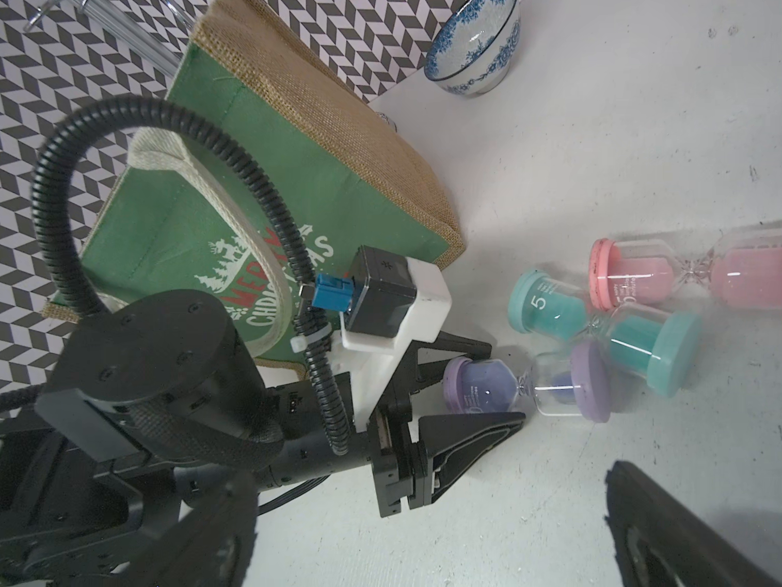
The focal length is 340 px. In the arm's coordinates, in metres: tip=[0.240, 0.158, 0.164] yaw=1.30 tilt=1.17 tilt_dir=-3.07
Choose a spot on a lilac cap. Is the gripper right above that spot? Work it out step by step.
Lilac cap: pixel (589, 374)
Spot straight below the gripper: (581, 514)
Error right in the image ~ 0.028 m
Error up in the image ~ 0.062 m
Image right, in the arm's axes = (cos(yaw), sin(yaw)) = (cos(1.30), sin(1.30)) = (0.267, 0.964)
Image up, in the arm's axes = (-sin(yaw), cos(yaw)) = (-0.964, 0.267)
Move = error right * image right + error up * image up = 0.028 * (0.267, 0.964) + 0.062 * (-0.964, 0.267) = (-0.052, 0.044) m
New position = tip + move = (0.240, 0.158) + (-0.052, 0.044) = (0.188, 0.202) m
Length of the move = sqrt((-0.052)**2 + 0.044**2) = 0.068 m
Lined up (within 0.02 m)? 0.068 >= 0.02, so no
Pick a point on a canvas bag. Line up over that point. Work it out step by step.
Canvas bag: pixel (358, 187)
Spot straight below the gripper: (581, 514)
Error right in the image ~ -0.082 m
Error up in the image ~ 0.203 m
Image right, in the arm's axes = (cos(yaw), sin(yaw)) = (cos(1.30), sin(1.30)) = (0.267, 0.964)
Image up, in the arm's axes = (-sin(yaw), cos(yaw)) = (-0.964, 0.267)
Move = error right * image right + error up * image up = -0.082 * (0.267, 0.964) + 0.203 * (-0.964, 0.267) = (-0.218, -0.025) m
New position = tip + move = (0.240, 0.158) + (-0.218, -0.025) = (0.022, 0.133) m
Length of the move = sqrt((-0.218)**2 + (-0.025)**2) = 0.219 m
Lined up to begin with (within 0.02 m)? 0.219 >= 0.02, so no
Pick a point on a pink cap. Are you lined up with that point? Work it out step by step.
Pink cap: pixel (603, 247)
Spot straight below the gripper: (581, 514)
Error right in the image ~ 0.057 m
Error up in the image ~ 0.132 m
Image right, in the arm's axes = (cos(yaw), sin(yaw)) = (cos(1.30), sin(1.30)) = (0.267, 0.964)
Image up, in the arm's axes = (-sin(yaw), cos(yaw)) = (-0.964, 0.267)
Move = error right * image right + error up * image up = 0.057 * (0.267, 0.964) + 0.132 * (-0.964, 0.267) = (-0.112, 0.090) m
New position = tip + move = (0.240, 0.158) + (-0.112, 0.090) = (0.128, 0.248) m
Length of the move = sqrt((-0.112)**2 + 0.090**2) = 0.144 m
Lined up (within 0.02 m)? 0.144 >= 0.02, so no
